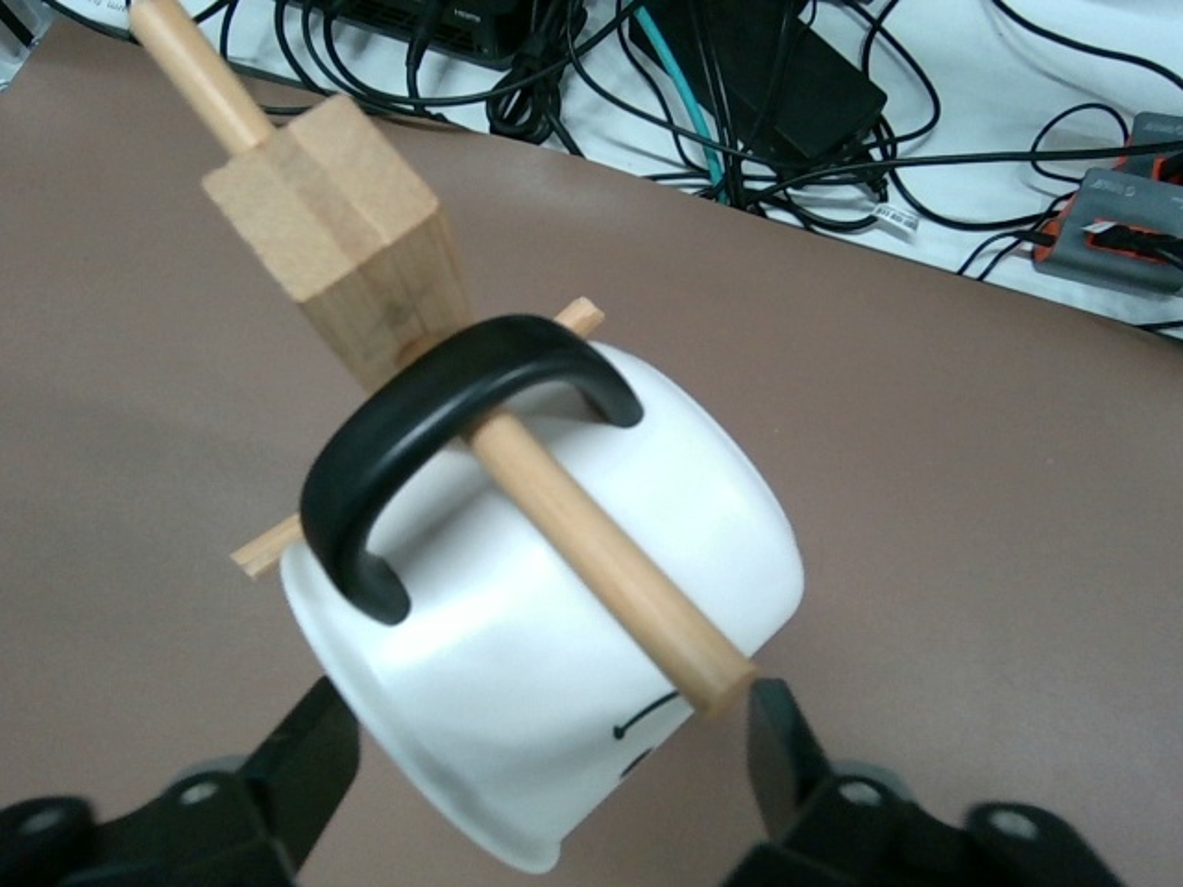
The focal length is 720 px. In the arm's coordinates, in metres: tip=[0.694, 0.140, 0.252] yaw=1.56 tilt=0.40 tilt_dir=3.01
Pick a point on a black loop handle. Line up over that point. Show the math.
Black loop handle: at (429, 407)
Going straight down, the gripper lands at: (552, 722)
Error right in the image ~ -0.019 m
Error up in the image ~ 0.051 m
Image right, in the arm's axes = (cos(yaw), sin(yaw)) = (cos(1.56), sin(1.56)) = (0.011, 1.000)
Image up, in the arm's axes = (-sin(yaw), cos(yaw)) = (-1.000, 0.011)
Move = error right * image right + error up * image up = -0.019 * (0.011, 1.000) + 0.051 * (-1.000, 0.011) = (-0.051, -0.018) m
New position = tip + move = (0.694, 0.140) + (-0.051, -0.018) = (0.643, 0.122) m
Length of the move = sqrt((-0.051)**2 + (-0.018)**2) = 0.054 m
Lined up to begin with (within 0.02 m)? 0.054 >= 0.02, so no
